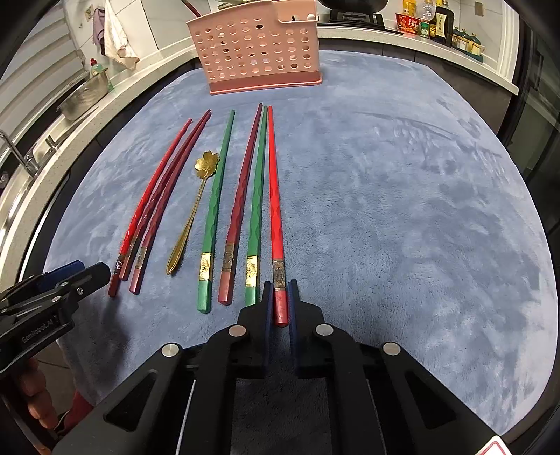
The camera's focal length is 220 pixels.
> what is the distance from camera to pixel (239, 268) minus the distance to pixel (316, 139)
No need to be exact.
About -5 centimeters
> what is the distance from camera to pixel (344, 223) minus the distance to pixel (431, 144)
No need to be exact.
About -3 centimeters
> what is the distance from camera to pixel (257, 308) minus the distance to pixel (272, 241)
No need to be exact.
About -5 centimeters
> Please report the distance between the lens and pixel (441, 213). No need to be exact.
About 13 centimeters
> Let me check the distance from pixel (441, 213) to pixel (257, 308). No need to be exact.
About 15 centimeters
